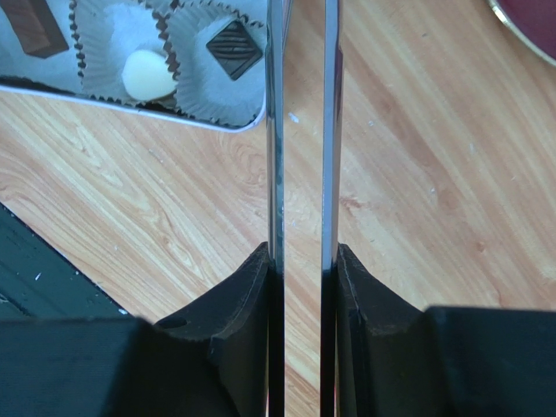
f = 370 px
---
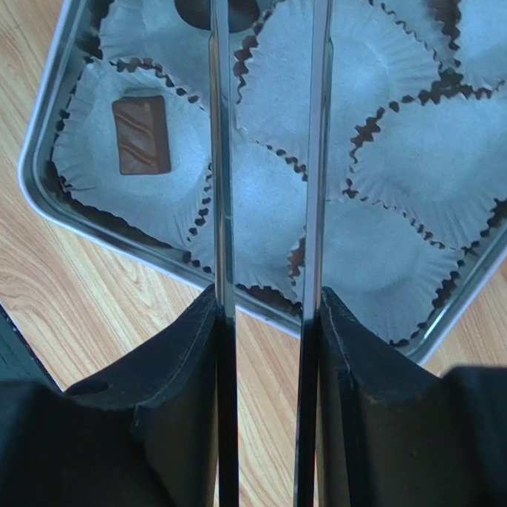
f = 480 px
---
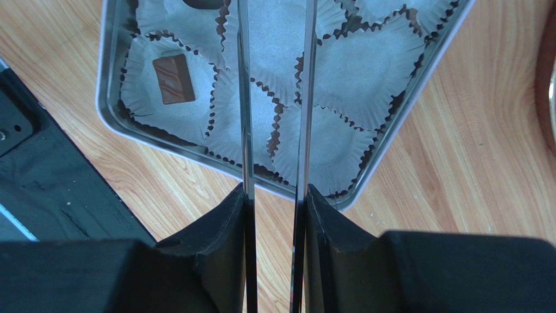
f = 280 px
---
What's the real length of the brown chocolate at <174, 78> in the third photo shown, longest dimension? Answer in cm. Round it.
~3 cm
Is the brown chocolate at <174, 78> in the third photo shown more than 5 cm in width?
No
